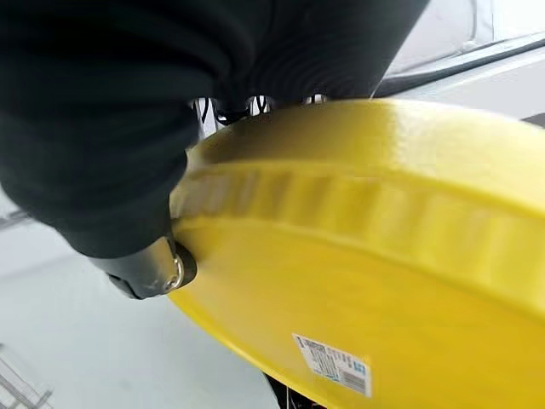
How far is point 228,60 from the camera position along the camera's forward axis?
0.057 metres

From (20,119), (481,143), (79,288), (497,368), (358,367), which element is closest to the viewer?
(20,119)

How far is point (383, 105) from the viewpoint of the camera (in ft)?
0.244

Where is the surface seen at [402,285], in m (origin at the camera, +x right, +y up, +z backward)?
(0.044, -0.021, -0.084)

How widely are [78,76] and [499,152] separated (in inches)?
3.34

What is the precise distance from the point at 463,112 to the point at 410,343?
0.090 metres

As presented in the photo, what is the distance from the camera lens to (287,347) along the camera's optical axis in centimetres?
17.3

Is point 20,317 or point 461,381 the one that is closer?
point 461,381

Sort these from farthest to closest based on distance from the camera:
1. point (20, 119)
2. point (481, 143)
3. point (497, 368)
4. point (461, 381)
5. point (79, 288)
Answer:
point (79, 288) > point (461, 381) > point (497, 368) > point (481, 143) > point (20, 119)

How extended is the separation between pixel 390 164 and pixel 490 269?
0.030 metres

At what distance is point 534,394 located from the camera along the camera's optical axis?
100 mm

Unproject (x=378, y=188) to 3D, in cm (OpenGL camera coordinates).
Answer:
(2.8, 0.7, -6.3)

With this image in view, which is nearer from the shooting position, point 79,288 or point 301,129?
point 301,129

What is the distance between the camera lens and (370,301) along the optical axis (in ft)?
0.322

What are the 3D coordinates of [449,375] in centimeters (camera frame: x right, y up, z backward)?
(8.2, -6.8, -11.6)

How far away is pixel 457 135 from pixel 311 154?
0.034 m

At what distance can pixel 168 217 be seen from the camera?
7.5cm

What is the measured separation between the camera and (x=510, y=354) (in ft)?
0.273

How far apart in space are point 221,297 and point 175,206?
0.266 feet

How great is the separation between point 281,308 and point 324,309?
0.024 m

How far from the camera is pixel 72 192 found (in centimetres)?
5.3

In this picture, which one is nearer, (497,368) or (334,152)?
(334,152)

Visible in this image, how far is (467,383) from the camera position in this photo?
11.5cm
